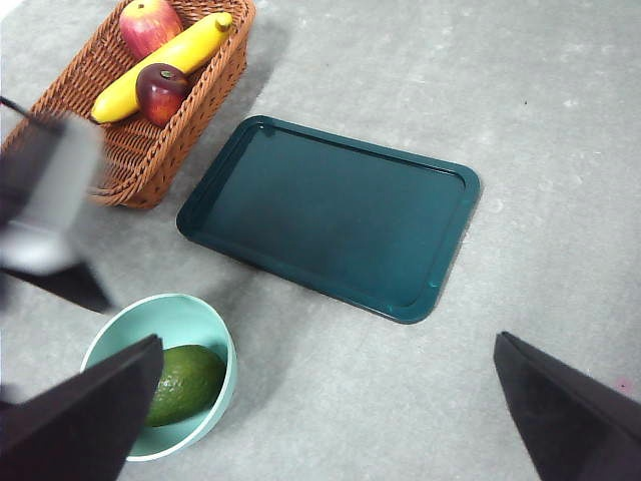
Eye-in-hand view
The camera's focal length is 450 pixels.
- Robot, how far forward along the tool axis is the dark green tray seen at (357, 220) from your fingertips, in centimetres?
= 29.4
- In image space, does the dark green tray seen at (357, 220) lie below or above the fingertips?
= Above
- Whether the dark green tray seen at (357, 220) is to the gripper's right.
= Yep
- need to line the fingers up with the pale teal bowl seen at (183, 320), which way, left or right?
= left
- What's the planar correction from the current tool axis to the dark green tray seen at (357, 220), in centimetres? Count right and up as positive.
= 2.6, -6.4
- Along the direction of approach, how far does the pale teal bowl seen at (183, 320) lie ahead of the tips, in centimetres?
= 23.1
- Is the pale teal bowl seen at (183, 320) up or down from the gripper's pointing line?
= down
